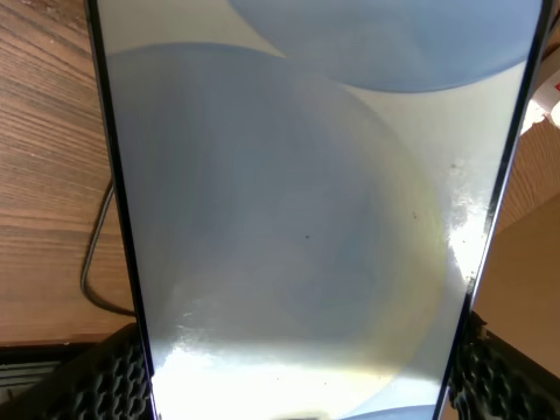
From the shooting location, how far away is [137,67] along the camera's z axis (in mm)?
61

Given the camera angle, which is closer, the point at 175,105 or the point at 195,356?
the point at 175,105

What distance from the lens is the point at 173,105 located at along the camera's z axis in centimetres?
6.4

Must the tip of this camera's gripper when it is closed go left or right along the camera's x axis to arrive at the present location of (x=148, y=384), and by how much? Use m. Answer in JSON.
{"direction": "left", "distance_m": 0.031}

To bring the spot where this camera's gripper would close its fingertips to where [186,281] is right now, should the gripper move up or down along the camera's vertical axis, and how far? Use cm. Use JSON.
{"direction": "up", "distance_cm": 1.9}

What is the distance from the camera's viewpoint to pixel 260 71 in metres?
0.061

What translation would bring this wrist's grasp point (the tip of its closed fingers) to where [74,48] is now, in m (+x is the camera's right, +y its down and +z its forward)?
(-0.107, -0.117, 0.100)

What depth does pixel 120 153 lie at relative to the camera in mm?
67

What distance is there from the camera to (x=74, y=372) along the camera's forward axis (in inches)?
2.53

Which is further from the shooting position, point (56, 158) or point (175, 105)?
point (56, 158)

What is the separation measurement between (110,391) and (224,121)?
5.1 cm

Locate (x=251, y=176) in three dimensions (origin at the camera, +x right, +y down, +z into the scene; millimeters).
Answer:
(-5, -6, 69)

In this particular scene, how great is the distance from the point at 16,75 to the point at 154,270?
18.0cm

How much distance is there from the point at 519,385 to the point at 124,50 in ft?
0.298

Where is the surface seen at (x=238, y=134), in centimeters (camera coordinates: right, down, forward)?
(-0.7, -1.3, 6.6)

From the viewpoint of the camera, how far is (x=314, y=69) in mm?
61

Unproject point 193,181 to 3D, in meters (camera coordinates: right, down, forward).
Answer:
(-0.016, -0.005, 0.070)

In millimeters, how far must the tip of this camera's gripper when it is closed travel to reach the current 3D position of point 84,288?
324

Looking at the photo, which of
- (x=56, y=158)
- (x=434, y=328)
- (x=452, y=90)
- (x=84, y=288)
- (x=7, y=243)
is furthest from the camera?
(x=84, y=288)

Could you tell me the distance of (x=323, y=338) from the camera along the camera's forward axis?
0.283 ft

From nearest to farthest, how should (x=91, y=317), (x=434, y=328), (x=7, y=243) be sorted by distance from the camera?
(x=434, y=328) → (x=7, y=243) → (x=91, y=317)

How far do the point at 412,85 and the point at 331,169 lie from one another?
0.019m

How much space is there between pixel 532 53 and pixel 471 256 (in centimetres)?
3.9

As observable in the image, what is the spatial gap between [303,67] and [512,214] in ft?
2.471

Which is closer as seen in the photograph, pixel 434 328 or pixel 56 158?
pixel 434 328

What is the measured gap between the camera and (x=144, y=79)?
0.202 feet

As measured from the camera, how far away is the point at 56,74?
0.202 metres
